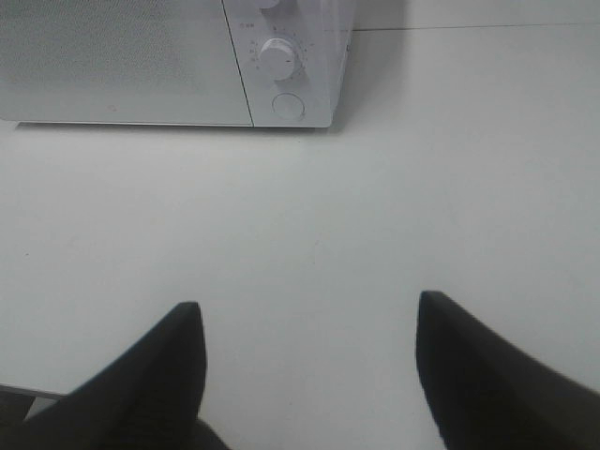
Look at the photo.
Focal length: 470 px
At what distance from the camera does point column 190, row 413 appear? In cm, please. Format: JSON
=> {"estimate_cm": 10.9}
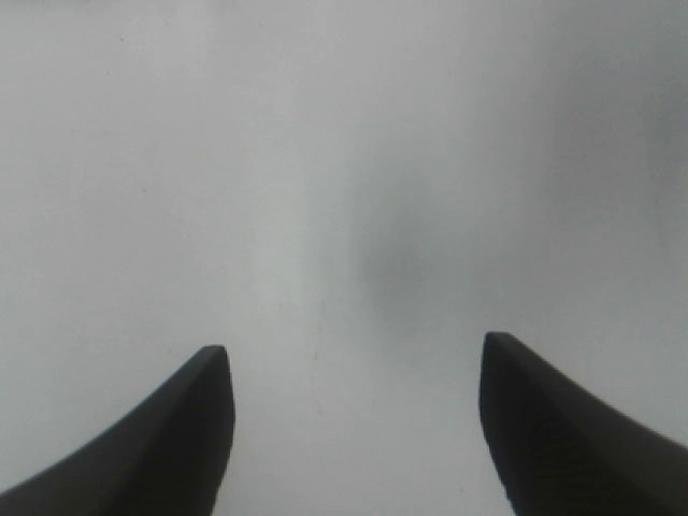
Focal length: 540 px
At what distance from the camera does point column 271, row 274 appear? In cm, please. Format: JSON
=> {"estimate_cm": 21.1}
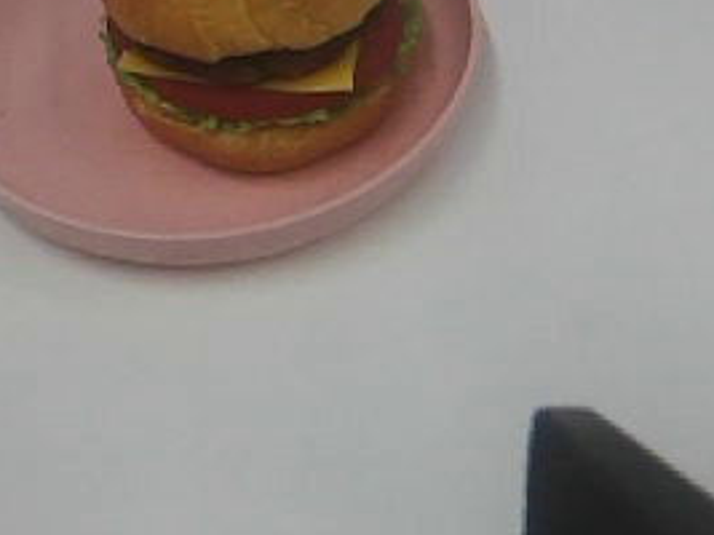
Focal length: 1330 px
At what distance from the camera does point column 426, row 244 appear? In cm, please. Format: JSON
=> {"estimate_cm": 45.7}
